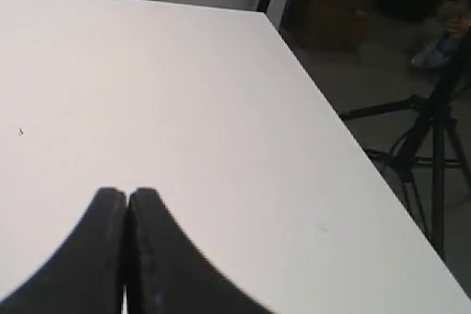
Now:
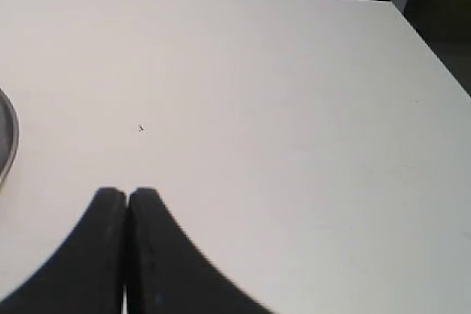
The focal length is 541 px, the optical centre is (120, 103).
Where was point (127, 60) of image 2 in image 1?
[10, 61]
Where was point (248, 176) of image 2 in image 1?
[126, 177]
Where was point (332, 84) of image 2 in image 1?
[209, 87]
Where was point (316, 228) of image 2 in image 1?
[188, 224]
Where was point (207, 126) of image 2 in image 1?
[89, 128]
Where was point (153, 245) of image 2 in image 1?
on the gripper
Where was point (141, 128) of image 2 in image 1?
[21, 131]
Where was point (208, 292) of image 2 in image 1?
on the gripper
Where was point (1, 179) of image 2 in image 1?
out of view
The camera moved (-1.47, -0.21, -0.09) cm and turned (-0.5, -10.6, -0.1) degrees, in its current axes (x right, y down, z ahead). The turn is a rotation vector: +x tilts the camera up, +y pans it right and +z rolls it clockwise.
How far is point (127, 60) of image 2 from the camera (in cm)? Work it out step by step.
Match in image 1: (10, 61)
Lens distortion: small
With the camera's turn undone = (10, 61) rotated by (0.5, 10.6, 0.1) degrees = (112, 57)
Shift in x = 112 − 127 = -15 px
Pixels from centre = 112 − 120 = -8 px
Depth = (focal length × move right − pixels from centre × move ahead) / shift = (541 × (-1.47) − (-8) × (-0.09)) / (-15) = (-795.27 − 0.72) / (-15) = -795.99 / (-15) = 53.1 cm
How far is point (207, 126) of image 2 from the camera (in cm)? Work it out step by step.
Match in image 1: (89, 128)
Lens distortion: small
With the camera's turn undone = (89, 128) rotated by (0.5, 10.6, 0.1) degrees = (189, 123)
Shift in x = 189 − 207 = -18 px
Pixels from centre = 189 − 120 = 69 px
Depth = (focal length × move right − pixels from centre × move ahead) / shift = (541 × (-1.47) − 69 × (-0.09)) / (-18) = (-795.27 − (-6.21)) / (-18) = -789.06 / (-18) = 43.8 cm
